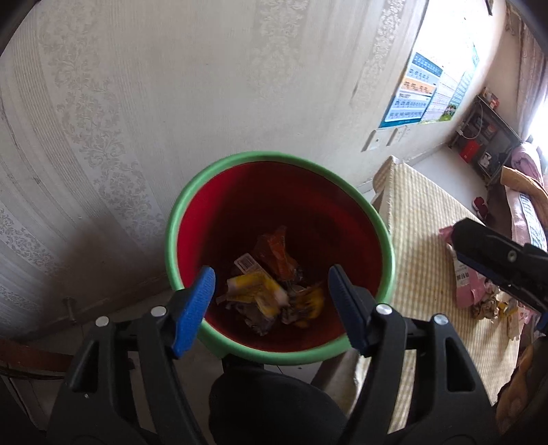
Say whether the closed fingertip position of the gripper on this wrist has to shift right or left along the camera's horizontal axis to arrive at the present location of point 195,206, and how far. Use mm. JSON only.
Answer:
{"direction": "left", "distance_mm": 89}

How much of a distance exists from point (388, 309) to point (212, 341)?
14.5cm

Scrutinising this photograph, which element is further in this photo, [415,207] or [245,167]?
[415,207]

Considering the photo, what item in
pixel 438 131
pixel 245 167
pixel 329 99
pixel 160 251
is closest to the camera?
pixel 245 167

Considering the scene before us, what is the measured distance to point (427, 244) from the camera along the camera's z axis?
0.850 ft

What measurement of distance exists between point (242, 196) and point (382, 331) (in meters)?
0.269

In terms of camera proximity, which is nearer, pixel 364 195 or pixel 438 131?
pixel 364 195

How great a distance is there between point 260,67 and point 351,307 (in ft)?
0.989

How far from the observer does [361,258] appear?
25.3cm

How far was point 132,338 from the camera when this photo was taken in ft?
0.189

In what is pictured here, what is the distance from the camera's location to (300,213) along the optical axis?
342mm

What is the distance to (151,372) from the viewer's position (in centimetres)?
4.1

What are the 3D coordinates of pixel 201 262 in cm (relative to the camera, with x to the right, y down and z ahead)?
(-10.5, 7.0, 29.3)

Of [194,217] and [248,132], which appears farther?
[248,132]

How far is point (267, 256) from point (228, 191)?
17.5cm

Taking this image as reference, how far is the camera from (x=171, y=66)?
0.593 ft

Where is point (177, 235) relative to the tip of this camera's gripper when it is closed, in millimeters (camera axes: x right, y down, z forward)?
(-96, -14, 67)

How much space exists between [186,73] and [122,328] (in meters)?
0.262

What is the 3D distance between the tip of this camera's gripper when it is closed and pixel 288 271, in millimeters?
263

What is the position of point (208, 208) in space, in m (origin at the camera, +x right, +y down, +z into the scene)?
(-0.083, -0.008, 0.266)

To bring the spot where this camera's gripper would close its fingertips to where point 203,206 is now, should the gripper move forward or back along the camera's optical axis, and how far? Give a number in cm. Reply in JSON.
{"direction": "forward", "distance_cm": 12.2}

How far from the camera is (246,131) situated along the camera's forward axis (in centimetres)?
33.0

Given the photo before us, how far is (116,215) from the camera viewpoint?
29.5 cm

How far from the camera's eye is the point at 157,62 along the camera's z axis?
0.165m

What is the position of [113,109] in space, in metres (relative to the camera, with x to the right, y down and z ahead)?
(-0.191, -0.127, 0.175)

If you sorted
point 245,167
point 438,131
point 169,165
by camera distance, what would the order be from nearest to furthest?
point 245,167, point 169,165, point 438,131

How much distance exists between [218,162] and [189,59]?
13.9 cm
